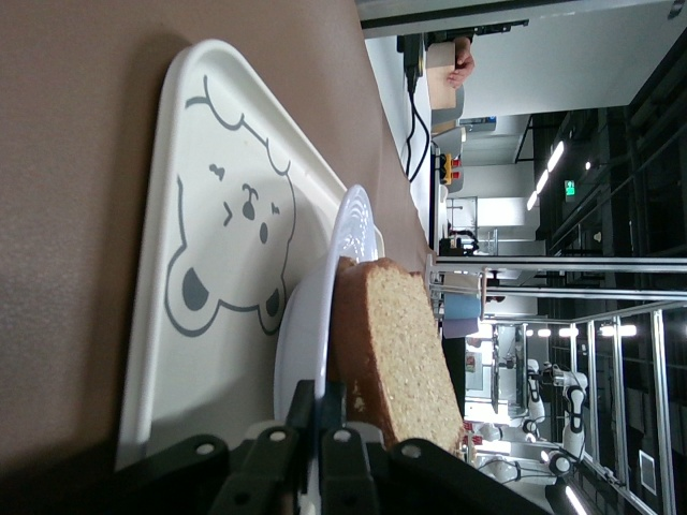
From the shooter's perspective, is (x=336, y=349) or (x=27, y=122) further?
(x=336, y=349)

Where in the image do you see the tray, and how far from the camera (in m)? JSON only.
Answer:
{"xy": [216, 248], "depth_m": 0.175}

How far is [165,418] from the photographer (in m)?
0.143

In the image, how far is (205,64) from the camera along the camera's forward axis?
16.2 centimetres

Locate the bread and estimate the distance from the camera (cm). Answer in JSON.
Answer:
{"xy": [396, 353], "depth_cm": 18.2}

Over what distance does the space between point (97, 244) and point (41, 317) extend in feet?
0.081

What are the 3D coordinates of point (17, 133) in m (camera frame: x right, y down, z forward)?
(-0.076, -0.030, 0.095)

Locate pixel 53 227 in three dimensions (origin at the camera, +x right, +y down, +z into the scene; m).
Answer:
(-0.074, -0.009, 0.103)

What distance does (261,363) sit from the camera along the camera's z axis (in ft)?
0.703

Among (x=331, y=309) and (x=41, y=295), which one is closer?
(x=41, y=295)

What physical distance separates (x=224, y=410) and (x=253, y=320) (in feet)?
0.147

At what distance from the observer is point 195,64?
15.5cm

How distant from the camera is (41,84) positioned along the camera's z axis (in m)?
0.100

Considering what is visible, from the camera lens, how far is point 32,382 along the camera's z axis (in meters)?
0.098

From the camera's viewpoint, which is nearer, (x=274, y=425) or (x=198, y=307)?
(x=274, y=425)

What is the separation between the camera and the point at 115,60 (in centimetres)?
12.2

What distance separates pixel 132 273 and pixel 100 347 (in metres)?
0.025

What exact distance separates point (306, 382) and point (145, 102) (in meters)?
0.112

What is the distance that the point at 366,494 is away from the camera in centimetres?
8.9
